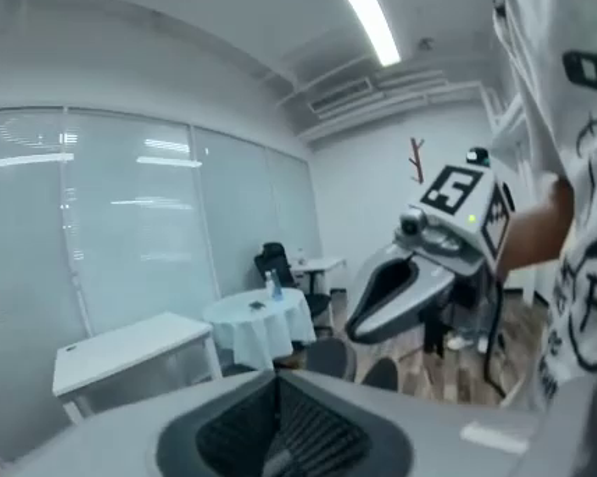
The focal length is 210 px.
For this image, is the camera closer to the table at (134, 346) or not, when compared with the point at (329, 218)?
Yes
